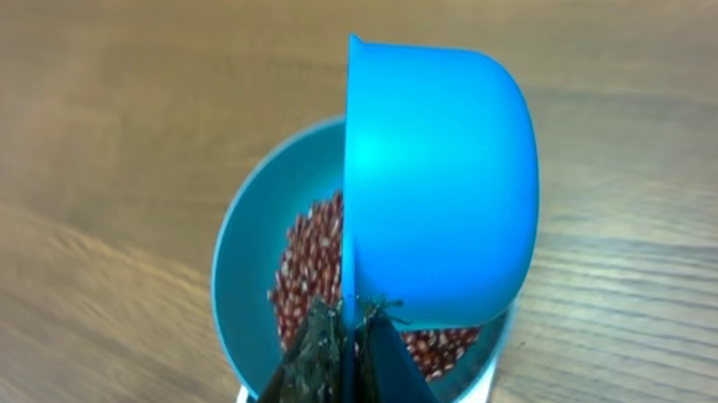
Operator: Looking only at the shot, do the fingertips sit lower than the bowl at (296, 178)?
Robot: yes
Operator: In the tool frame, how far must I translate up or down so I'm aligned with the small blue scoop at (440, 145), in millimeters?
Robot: up 29 mm
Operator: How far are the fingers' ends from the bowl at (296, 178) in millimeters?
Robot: about 215 mm
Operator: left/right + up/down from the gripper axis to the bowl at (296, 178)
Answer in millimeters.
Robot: left 41 mm, then down 68 mm
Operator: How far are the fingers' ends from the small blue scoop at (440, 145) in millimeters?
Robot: about 43 mm
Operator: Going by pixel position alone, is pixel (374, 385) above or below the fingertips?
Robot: below
